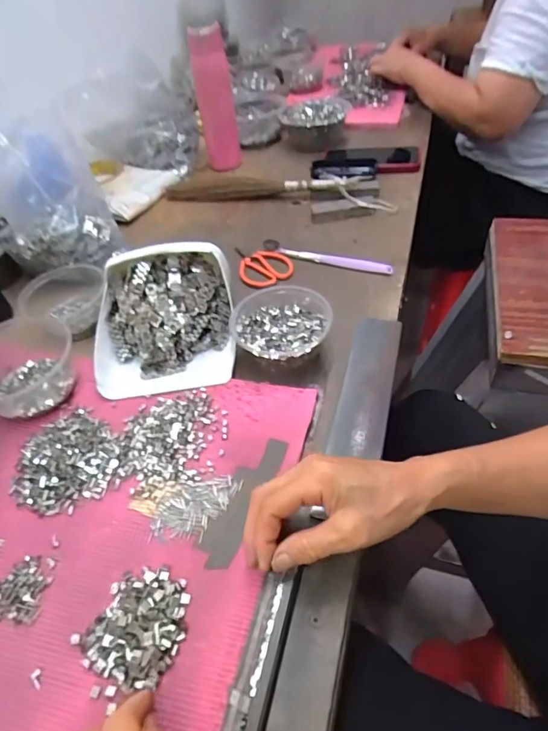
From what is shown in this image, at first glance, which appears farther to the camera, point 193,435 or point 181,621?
point 193,435

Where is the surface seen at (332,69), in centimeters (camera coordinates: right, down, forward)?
(14.4, -73.4, 112.6)

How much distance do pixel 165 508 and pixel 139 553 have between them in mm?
38

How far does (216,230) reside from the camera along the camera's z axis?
71.4 centimetres

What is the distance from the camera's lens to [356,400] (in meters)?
0.45

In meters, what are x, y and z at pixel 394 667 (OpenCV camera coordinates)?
(0.113, 0.282, 0.425)

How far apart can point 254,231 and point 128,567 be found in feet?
1.67

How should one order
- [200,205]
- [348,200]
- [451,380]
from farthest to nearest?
[451,380], [200,205], [348,200]

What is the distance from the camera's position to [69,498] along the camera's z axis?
395 millimetres

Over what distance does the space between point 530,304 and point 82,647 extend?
1.880 feet

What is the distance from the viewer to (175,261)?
51.5cm

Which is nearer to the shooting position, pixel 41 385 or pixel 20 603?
pixel 20 603

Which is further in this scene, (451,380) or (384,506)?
(451,380)

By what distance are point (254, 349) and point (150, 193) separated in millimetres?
460

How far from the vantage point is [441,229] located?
107.3 cm

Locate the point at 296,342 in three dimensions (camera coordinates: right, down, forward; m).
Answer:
(0.023, -0.023, 0.465)

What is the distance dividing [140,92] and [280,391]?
2.186 feet

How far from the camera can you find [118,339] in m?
0.50

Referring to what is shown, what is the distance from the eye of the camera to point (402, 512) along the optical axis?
0.30 m

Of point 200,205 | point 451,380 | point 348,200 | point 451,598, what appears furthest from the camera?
point 451,380

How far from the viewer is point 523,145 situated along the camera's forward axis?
923 mm

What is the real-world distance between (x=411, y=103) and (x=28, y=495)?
1.03 metres

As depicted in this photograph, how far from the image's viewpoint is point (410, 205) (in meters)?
0.68
